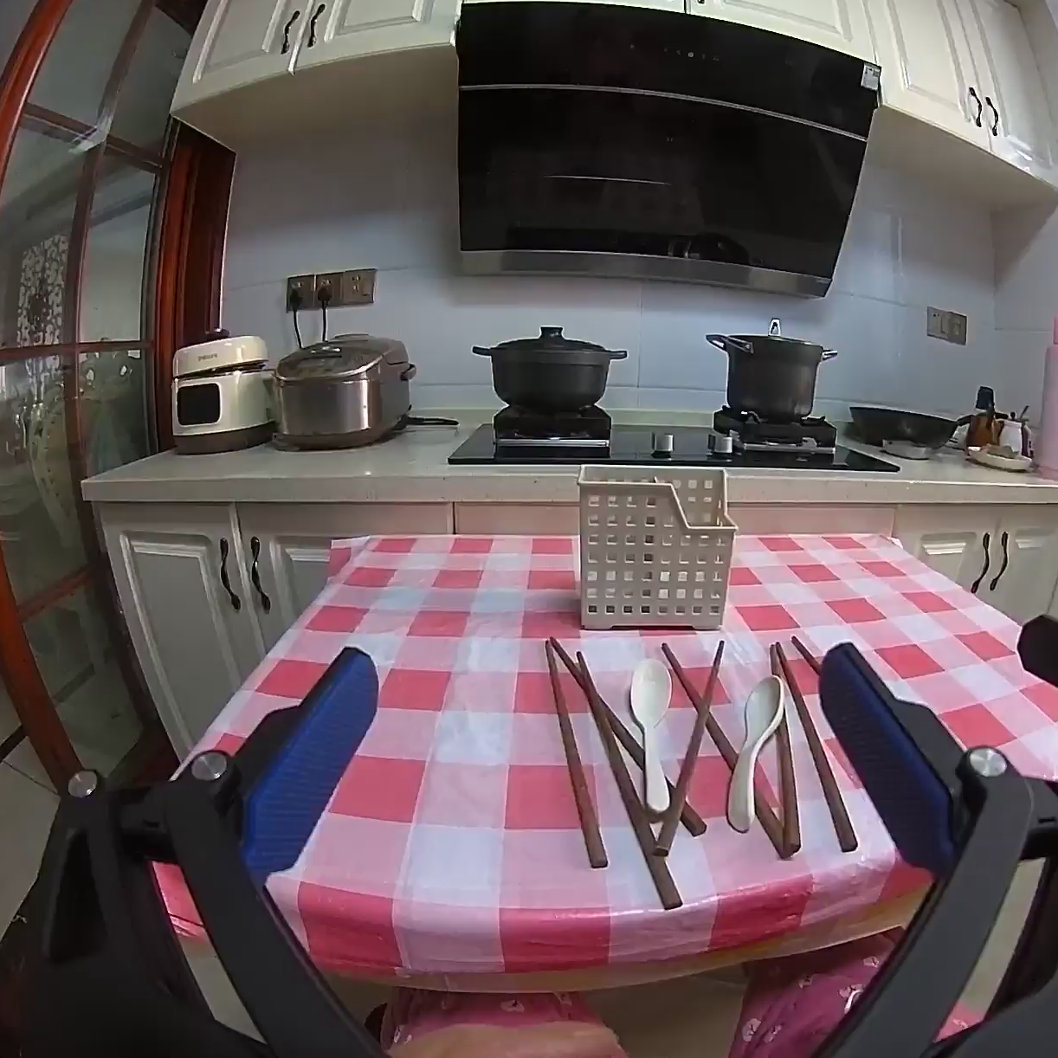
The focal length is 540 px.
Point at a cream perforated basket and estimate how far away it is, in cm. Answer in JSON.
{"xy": [656, 532], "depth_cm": 48.5}
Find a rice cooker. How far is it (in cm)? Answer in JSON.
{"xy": [223, 410], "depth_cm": 88.3}
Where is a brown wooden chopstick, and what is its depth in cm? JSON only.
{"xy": [565, 724], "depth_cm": 36.8}
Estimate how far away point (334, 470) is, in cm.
76.4
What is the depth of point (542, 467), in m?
0.794
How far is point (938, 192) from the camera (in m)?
1.237
